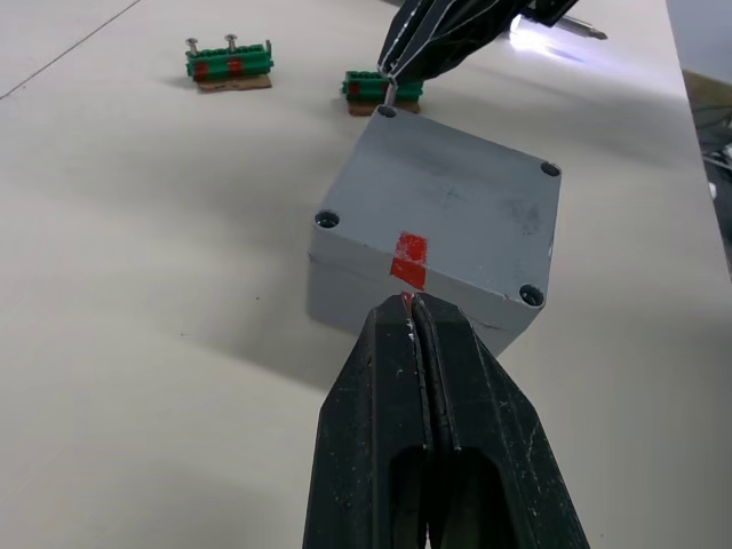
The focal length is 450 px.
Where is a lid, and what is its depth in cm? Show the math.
Pixel: (439, 217)
Endpoints: (338, 176), (550, 255)
Apparent span = sqrt((550 - 338)^2 + (255 - 176)^2) = 226 px
True span: about 7.8 cm
Distance from the camera = focal length * true span / apparent span = 450 * 7.8 / 226 = 15.5 cm
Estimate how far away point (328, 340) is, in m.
0.18
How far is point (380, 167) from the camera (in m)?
0.16
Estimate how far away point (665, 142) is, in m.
0.32
